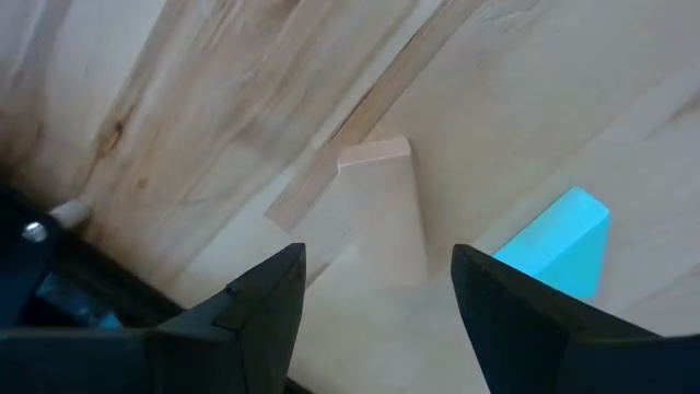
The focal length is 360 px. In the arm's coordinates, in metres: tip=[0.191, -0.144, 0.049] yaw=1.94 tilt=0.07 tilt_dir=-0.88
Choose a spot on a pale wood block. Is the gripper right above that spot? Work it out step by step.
Pale wood block: at (376, 213)
Spot straight below the gripper: (384, 203)
Error right in the image ≈ -0.003 m
Error up in the image ≈ -0.005 m
Image right, in the arm's axes = (cos(yaw), sin(yaw)) = (cos(1.94), sin(1.94)) = (-0.361, 0.933)
Image up, in the arm's axes = (-sin(yaw), cos(yaw)) = (-0.933, -0.361)
Move = error right × image right + error up × image up = -0.003 × (-0.361, 0.933) + (-0.005) × (-0.933, -0.361) = (0.006, -0.001) m
Target = tip + move = (0.191, -0.144) + (0.006, -0.001) = (0.197, -0.145) m
Length of the move = √(0.006² + (-0.001)²) = 0.006 m
Lined up (within 0.02 m)? 0.006 < 0.02, so yes
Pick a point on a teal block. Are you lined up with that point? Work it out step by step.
Teal block: at (558, 241)
Spot straight below the gripper: (384, 203)
Error right in the image ≈ 0.077 m
Error up in the image ≈ -0.017 m
Image right, in the arm's axes = (cos(yaw), sin(yaw)) = (cos(1.94), sin(1.94)) = (-0.361, 0.933)
Image up, in the arm's axes = (-sin(yaw), cos(yaw)) = (-0.933, -0.361)
Move = error right × image right + error up × image up = 0.077 × (-0.361, 0.933) + (-0.017) × (-0.933, -0.361) = (-0.012, 0.078) m
Target = tip + move = (0.191, -0.144) + (-0.012, 0.078) = (0.179, -0.066) m
Length of the move = √((-0.012)² + 0.078²) = 0.079 m
Lined up (within 0.02 m)? 0.079 ≥ 0.02, so no
